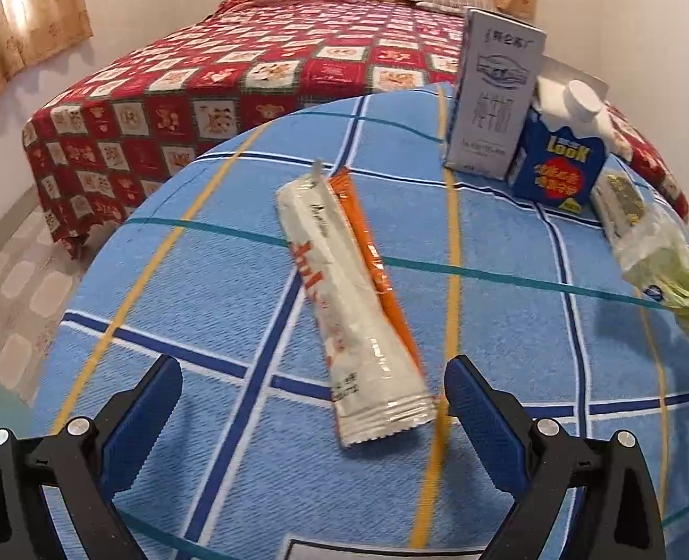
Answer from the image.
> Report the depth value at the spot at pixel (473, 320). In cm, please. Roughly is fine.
16 cm
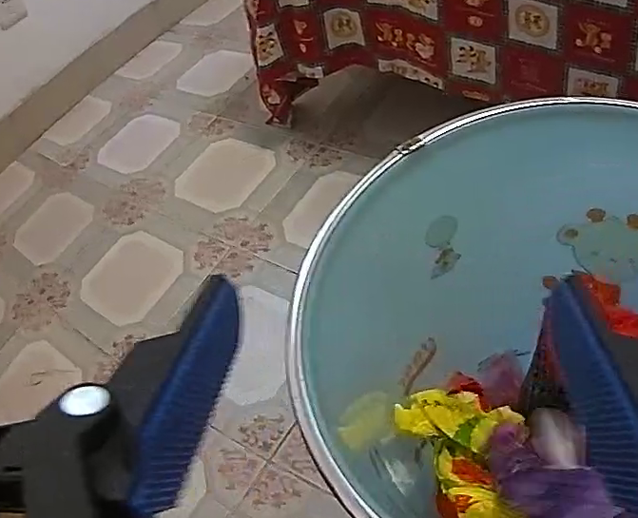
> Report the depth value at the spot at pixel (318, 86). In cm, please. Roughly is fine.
132 cm
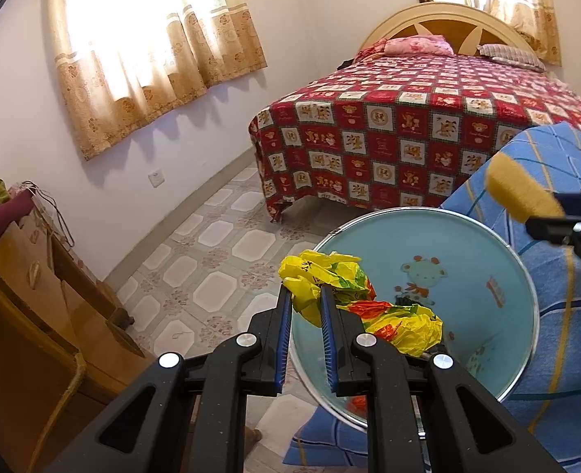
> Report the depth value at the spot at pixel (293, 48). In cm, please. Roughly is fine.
200 cm
